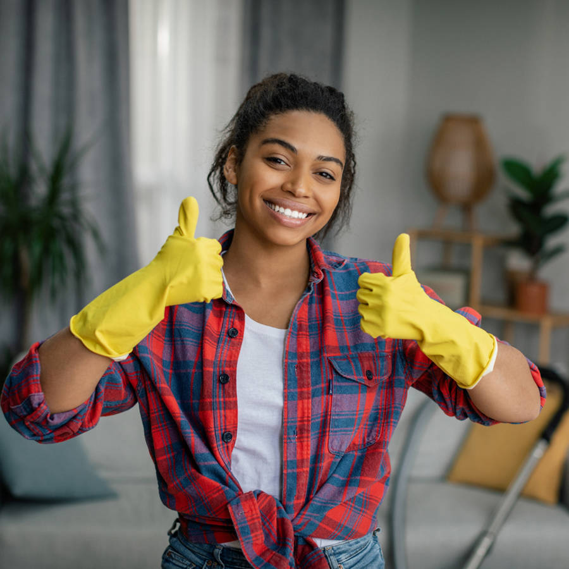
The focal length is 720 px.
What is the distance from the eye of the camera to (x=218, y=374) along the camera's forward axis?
1.02 m

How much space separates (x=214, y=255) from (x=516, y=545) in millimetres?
1573

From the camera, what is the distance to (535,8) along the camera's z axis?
368cm

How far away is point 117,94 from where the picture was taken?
3359mm

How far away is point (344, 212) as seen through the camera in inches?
52.1

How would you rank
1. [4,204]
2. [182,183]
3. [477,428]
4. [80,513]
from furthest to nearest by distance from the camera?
[182,183] → [4,204] → [477,428] → [80,513]

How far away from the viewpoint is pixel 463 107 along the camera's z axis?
404 cm

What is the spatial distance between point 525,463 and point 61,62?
2.56 metres

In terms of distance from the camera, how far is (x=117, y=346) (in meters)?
0.92

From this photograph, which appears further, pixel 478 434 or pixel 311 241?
pixel 478 434

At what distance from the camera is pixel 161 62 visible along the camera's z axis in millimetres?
3592

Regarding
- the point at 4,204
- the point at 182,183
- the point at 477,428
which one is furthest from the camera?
the point at 182,183

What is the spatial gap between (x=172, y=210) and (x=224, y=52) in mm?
876

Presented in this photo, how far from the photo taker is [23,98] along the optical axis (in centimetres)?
319

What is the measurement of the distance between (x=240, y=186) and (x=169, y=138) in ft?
8.94

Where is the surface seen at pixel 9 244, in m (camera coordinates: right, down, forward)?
(-1.12, -0.16, 2.94)

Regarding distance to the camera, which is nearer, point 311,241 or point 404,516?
point 311,241

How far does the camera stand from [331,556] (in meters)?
1.01

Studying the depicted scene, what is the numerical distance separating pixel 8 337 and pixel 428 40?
281 centimetres

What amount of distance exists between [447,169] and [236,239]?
2795 millimetres

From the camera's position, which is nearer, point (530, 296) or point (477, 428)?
point (477, 428)

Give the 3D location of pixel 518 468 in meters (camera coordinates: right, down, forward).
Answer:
(0.74, 0.58, 2.29)

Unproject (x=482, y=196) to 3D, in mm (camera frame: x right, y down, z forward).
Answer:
(1029, -458, 3754)
